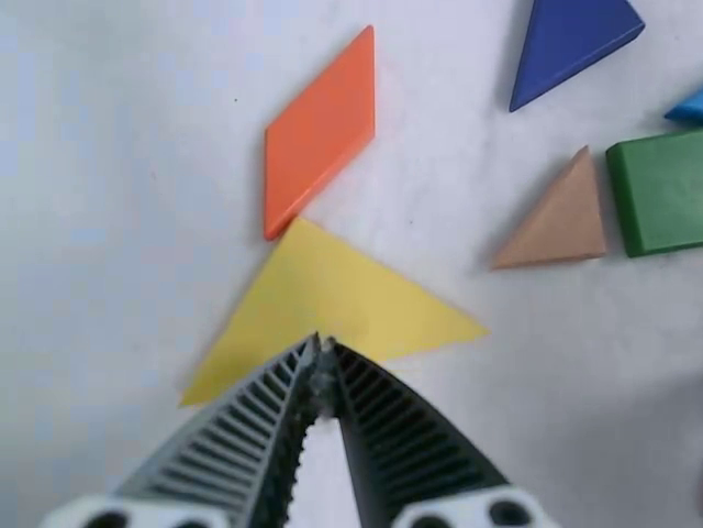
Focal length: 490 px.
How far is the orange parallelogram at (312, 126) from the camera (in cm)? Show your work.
True size ~ 2.6 cm
Endpoints: (289, 103), (349, 162)
Size in the image = sqrt((349 - 289)**2 + (162 - 103)**2) = 84 px
Distance from the camera = focal length * true size / size in the image = 490 * 2.6 / 84 = 15.2 cm
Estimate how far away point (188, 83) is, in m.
0.164
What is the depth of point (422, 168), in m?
0.157
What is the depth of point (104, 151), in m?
0.164
